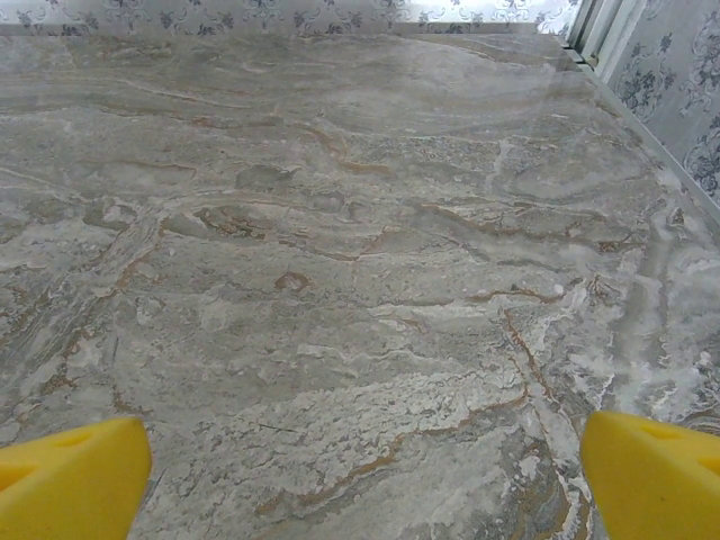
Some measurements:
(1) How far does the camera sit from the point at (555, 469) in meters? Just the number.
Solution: 0.153
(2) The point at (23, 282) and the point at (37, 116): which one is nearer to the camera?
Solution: point at (23, 282)
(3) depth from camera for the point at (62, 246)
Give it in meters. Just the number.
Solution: 0.209
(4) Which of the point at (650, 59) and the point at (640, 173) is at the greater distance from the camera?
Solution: point at (650, 59)
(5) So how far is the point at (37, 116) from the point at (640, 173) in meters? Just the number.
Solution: 0.379
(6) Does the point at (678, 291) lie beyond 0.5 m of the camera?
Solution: no
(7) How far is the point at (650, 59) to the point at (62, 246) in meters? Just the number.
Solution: 0.453
